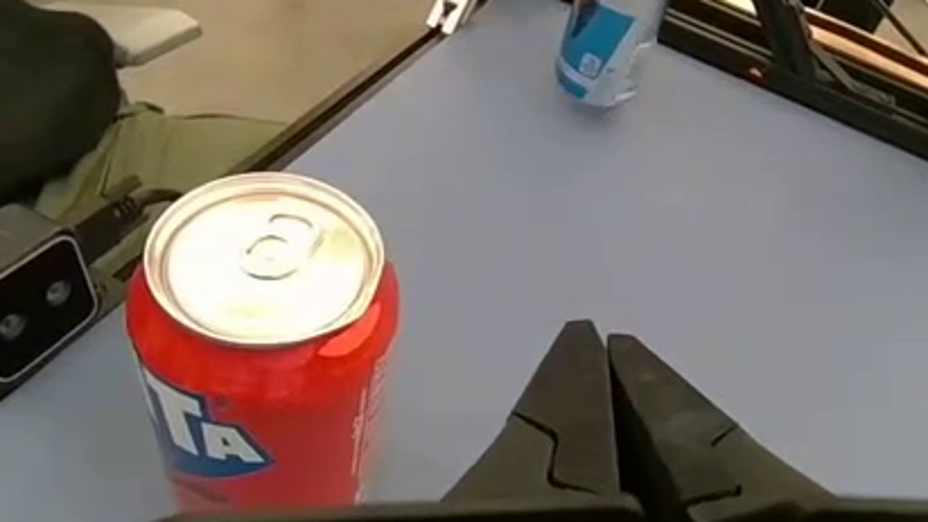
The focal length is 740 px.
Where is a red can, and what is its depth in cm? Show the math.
Position in the image: (263, 312)
Edges: (135, 345), (394, 335)
Size in the image = √((394 − 135)² + (345 − 335)²) = 259 px
True size ≈ 5.8 cm
Depth = focal length × true size ÷ size in the image = 740 × 5.8 ÷ 259 = 16.6 cm
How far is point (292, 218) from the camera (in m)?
0.184
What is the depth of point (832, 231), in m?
0.440
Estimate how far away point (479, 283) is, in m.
0.342
